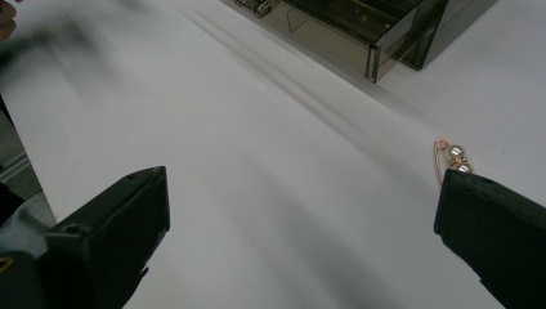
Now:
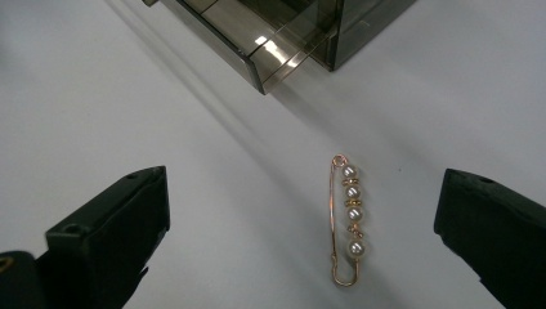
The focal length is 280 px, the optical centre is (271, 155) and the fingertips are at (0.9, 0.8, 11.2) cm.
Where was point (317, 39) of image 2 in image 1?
[413, 39]
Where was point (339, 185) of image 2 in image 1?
[445, 165]
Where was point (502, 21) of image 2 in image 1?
out of view
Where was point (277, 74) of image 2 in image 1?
[386, 63]
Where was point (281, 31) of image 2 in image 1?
[394, 25]
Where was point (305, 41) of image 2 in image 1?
[404, 40]
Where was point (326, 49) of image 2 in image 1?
[416, 49]
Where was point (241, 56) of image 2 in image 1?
[366, 43]
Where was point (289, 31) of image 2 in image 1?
[398, 27]
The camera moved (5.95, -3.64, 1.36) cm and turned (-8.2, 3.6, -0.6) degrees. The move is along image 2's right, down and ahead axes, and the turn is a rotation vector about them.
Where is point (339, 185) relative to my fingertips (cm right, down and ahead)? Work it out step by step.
Same point in image 1: (445, 165)
Lens distortion: small
Corrected for the turn = (445, 165) rotated by (8.2, -3.6, 0.6) degrees = (422, 127)
Parallax in x = 422 - 339 = 83 px
Pixels from centre = 422 - 271 = 151 px
Depth = (focal length * move right - pixels from centre * move ahead) / parallax = (280 * 5.95 - 151 * 1.36) / 83 = (1666 - 205.36) / 83 = 1460.64 / 83 = 17.6 cm
Right of the camera = (x - centre x) * depth / focal length = (339 - 271) * 17.6 / 280 = 4.3 cm
Down from the camera = (y - centre y) * depth / focal length = (185 - 155) * 17.6 / 280 = 1.9 cm
From the fingertips = (right, down, depth) - fingertips = (4.3, 1.9, 17.6) - (0.9, 0.8, 11.2) = (3.4, 1.1, 6.4) cm
Would the fingertips close on that exact spot? no
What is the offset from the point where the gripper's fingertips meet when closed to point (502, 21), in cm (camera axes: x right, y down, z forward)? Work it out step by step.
Same point in image 1: out of view, so can't triangulate
Depth ~ 20.0 cm
Right of the camera ~ 16.6 cm
Down from the camera ~ -9.7 cm
From the fingertips = (right, down, depth) - fingertips = (16.6, -9.7, 20.0) - (0.9, 0.8, 11.2) = (15.7, -10.5, 8.8) cm
Would the fingertips close on that exact spot? no
